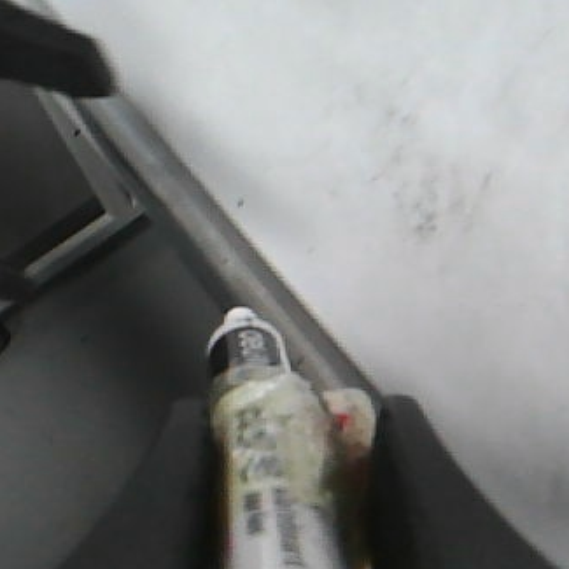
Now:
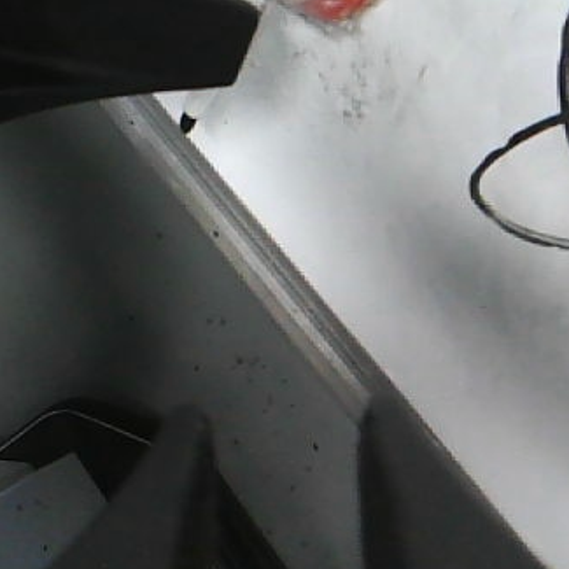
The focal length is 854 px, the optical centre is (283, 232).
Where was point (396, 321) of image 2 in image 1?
[482, 436]
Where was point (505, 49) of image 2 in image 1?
[562, 148]
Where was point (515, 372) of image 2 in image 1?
out of view
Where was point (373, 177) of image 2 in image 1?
[449, 287]
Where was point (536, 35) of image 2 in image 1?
out of view
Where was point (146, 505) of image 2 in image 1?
on the gripper
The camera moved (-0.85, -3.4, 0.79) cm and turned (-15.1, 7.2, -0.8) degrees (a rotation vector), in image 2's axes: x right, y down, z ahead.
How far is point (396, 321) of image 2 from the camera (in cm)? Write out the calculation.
Same point in image 1: (482, 436)
Lens distortion: small
Corrected for the turn = (482, 436) rotated by (15.1, -7.2, 0.8) degrees = (366, 207)
Parallax in y = 207 - 321 = -114 px
Pixels from centre = 207 - 232 = -25 px
Depth = (focal length · move down - pixels from centre · move ahead) / parallax = (854 · (-3.4) - (-25) · 0.79) / (-114) = (-2903.6 - (-19.75)) / (-114) = -2883.85 / (-114) = 25.3 cm
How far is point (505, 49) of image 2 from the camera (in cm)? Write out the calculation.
Same point in image 1: (562, 148)
Lens distortion: small
Corrected for the turn = (562, 148) rotated by (15.1, -7.2, 0.8) degrees = (463, -81)
Parallax in y = -81 - 49 = -130 px
Pixels from centre = -81 - 232 = -313 px
Depth = (focal length · move down - pixels from centre · move ahead) / parallax = (854 · (-3.4) - (-313) · 0.79) / (-130) = (-2903.6 - (-247.27)) / (-130) = -2656.33 / (-130) = 20.4 cm
